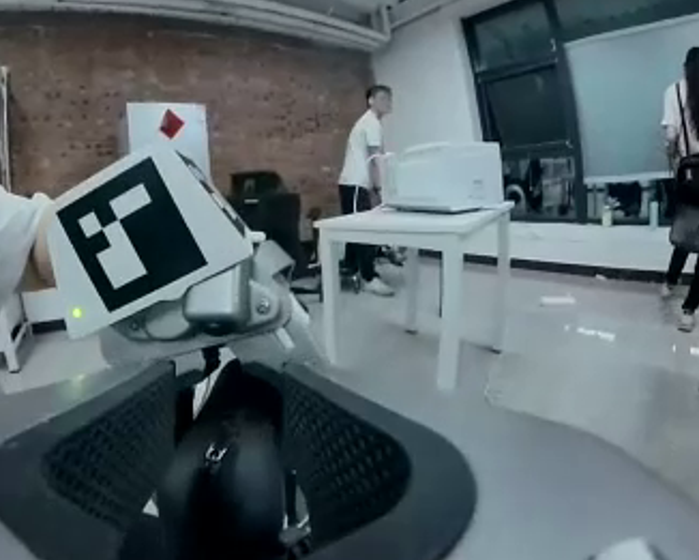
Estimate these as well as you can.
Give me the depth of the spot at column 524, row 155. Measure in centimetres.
311.1 cm

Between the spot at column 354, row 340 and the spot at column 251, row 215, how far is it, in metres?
0.907 m

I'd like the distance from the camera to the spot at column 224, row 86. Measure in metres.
2.326 m

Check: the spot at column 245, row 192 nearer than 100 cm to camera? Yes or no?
no

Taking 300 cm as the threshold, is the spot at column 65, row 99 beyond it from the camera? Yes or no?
no

